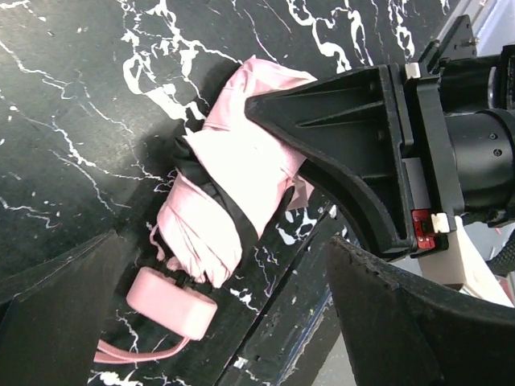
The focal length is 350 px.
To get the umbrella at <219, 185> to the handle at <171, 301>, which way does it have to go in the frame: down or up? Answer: down
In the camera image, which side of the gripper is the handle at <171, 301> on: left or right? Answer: left
